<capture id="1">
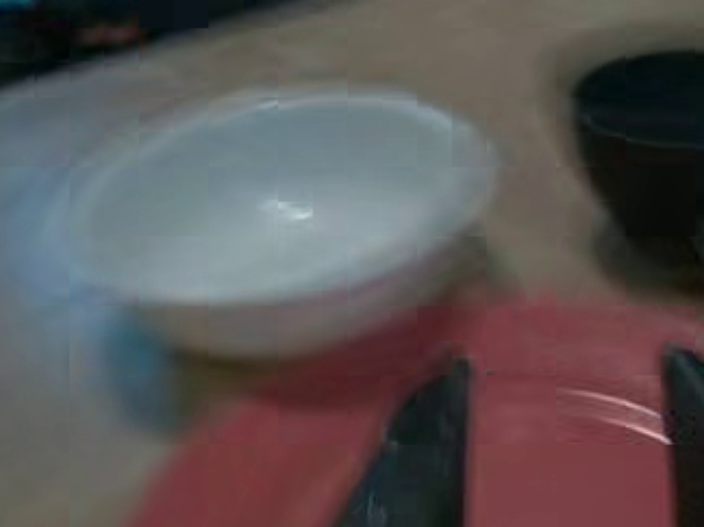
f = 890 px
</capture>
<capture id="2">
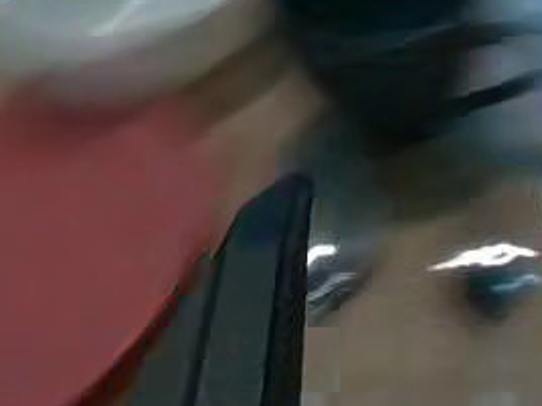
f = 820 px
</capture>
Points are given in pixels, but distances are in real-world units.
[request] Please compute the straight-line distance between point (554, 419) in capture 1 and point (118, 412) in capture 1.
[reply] 15.3 centimeters
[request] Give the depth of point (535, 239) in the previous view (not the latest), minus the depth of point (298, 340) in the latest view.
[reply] 28.0 centimeters
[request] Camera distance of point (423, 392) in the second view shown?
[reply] 23.9 centimeters
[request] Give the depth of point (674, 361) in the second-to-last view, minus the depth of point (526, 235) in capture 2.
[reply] -17.7 centimeters
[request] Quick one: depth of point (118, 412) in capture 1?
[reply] 33.1 centimeters
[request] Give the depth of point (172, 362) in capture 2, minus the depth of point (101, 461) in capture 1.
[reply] -23.5 centimeters
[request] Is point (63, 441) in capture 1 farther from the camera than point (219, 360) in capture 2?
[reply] yes
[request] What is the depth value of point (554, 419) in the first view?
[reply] 27.4 centimeters
